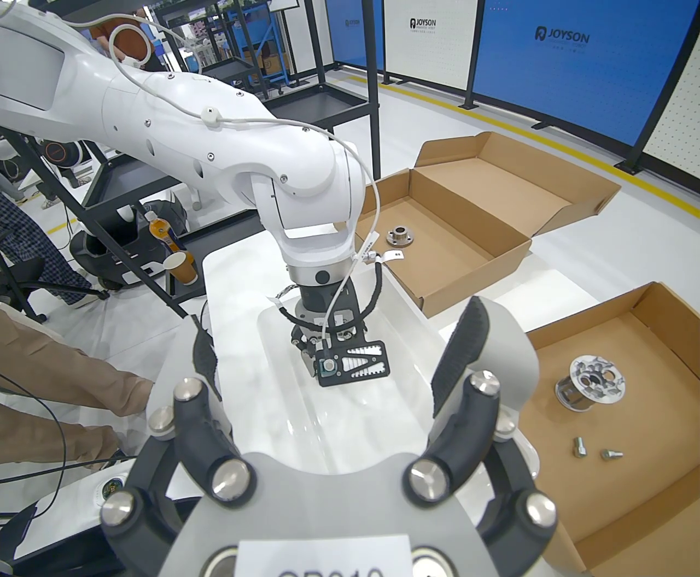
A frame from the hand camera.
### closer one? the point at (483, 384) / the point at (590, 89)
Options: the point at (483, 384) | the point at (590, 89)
the point at (483, 384)

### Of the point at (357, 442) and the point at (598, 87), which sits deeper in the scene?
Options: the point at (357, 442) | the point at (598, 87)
the point at (598, 87)

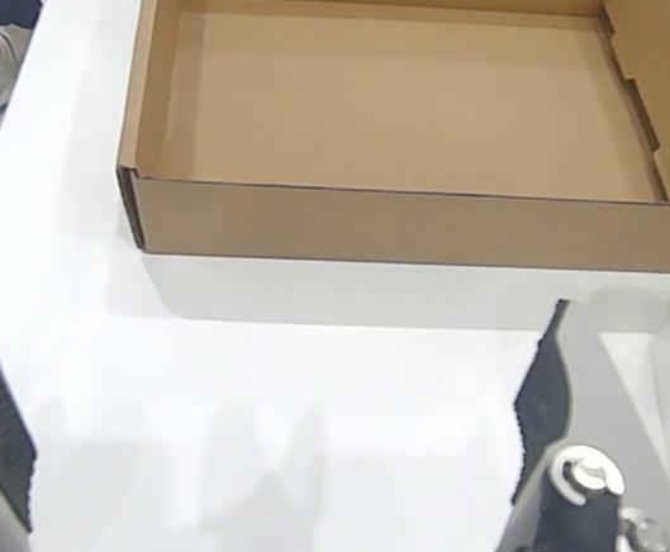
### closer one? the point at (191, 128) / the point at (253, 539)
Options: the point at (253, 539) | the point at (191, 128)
the point at (253, 539)

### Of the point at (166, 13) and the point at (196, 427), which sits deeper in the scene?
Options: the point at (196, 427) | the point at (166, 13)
the point at (166, 13)

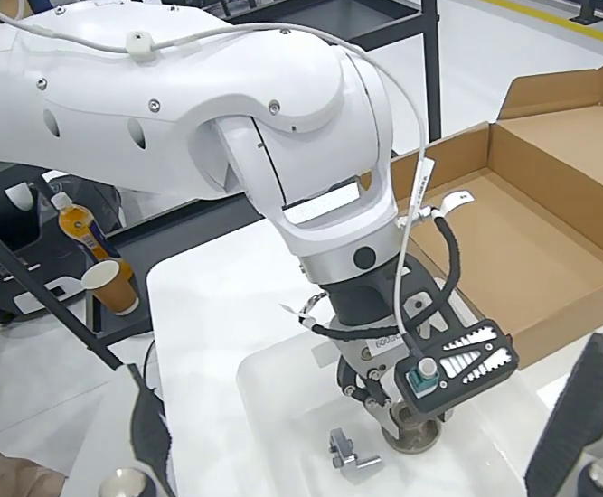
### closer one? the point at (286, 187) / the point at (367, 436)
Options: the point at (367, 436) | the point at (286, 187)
the point at (286, 187)

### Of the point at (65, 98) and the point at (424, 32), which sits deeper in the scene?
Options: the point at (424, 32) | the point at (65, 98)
the point at (424, 32)

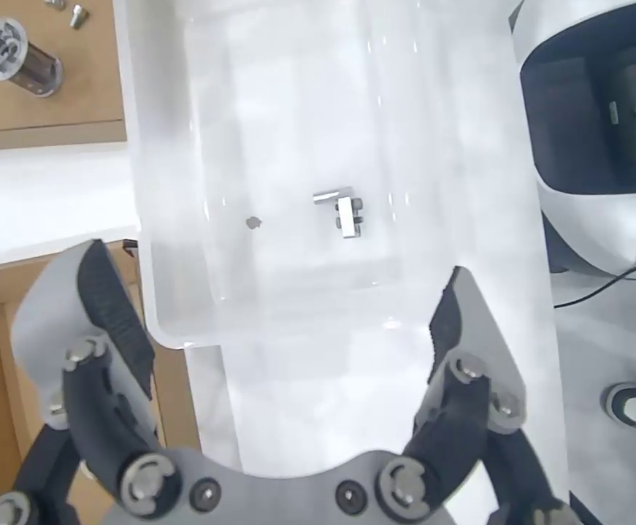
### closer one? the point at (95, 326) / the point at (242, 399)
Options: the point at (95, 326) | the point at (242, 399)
the point at (95, 326)

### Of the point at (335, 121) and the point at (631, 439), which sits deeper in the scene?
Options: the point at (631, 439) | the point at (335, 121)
the point at (631, 439)

